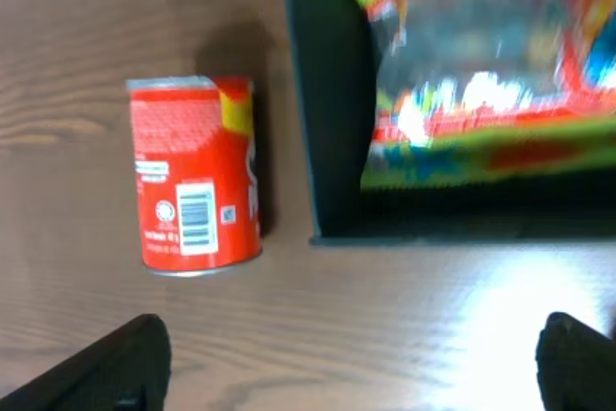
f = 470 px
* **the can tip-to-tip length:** 0.099 metres
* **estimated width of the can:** 0.060 metres
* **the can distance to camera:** 0.231 metres
